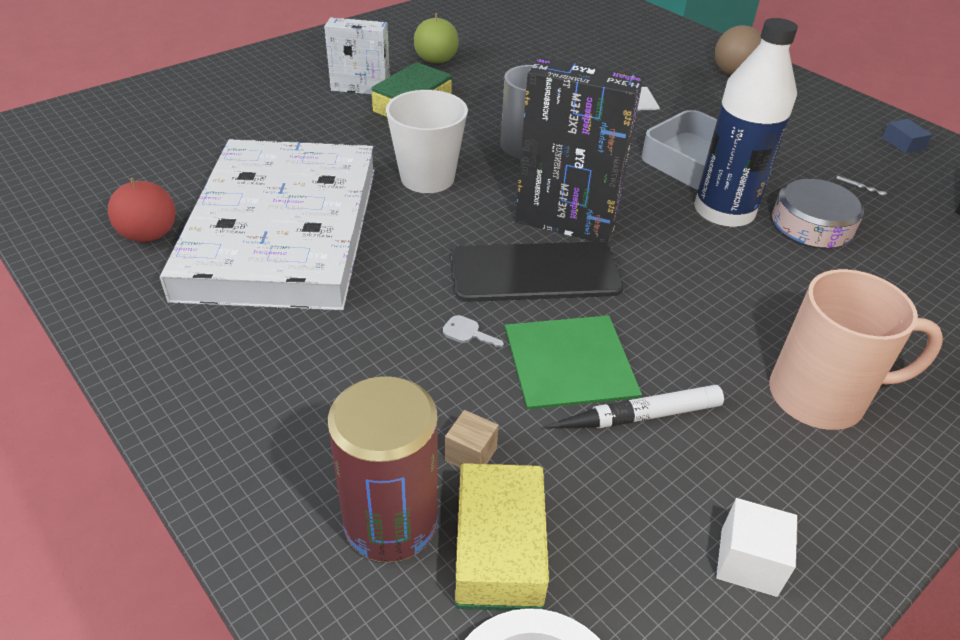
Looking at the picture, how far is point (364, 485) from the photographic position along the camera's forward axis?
0.469 meters

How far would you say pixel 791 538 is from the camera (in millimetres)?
512

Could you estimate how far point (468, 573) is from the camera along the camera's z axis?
48.6cm

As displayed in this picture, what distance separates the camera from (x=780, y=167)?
0.921m

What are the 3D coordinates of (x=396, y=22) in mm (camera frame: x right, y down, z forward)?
(-127, -451, 1183)

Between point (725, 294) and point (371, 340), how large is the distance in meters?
0.340

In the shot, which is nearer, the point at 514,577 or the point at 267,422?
the point at 514,577

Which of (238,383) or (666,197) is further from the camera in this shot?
(666,197)

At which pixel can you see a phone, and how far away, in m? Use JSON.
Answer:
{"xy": [535, 271], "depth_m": 0.752}

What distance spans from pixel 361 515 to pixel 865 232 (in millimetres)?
631

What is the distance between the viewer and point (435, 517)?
1.758 feet

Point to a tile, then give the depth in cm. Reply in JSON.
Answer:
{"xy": [570, 362], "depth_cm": 67.2}

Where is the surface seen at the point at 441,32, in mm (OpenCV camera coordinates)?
(-52, -385, 1044)

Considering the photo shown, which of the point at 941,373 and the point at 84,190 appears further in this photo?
the point at 84,190

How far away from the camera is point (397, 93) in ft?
3.111

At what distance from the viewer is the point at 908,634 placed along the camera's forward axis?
1.160 metres

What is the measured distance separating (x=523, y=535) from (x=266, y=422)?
233mm

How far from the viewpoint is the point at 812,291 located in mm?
598

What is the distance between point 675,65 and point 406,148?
49.7cm
